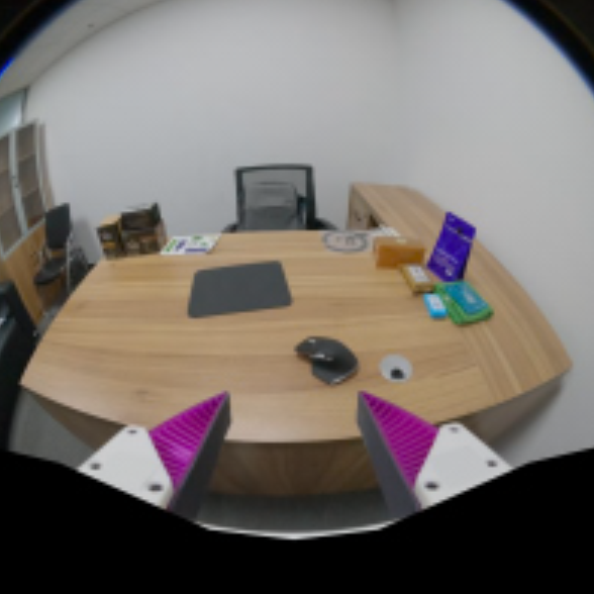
Which of the two, the spot at (298,401) or the spot at (443,271), is further from the camera? the spot at (443,271)
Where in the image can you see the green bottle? can't see any green bottle
Do you have the tabletop in sight? Yes or no? yes
Where in the image can you see a chair? (274,195)
Compute the depth of the small round disc at (398,368) in camera coordinates. 48.6 cm
Locate a purple box with one point. (453,250)
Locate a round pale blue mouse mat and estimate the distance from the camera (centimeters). not in this picture
